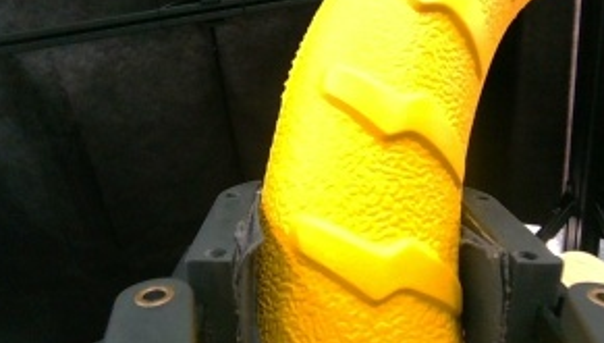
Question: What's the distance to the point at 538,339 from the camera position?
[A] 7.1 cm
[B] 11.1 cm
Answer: A

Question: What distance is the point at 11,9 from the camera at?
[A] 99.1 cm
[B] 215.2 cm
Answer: A

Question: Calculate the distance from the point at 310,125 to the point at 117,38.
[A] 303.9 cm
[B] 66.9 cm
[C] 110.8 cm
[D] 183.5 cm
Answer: C

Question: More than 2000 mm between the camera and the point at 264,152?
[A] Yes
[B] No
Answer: B

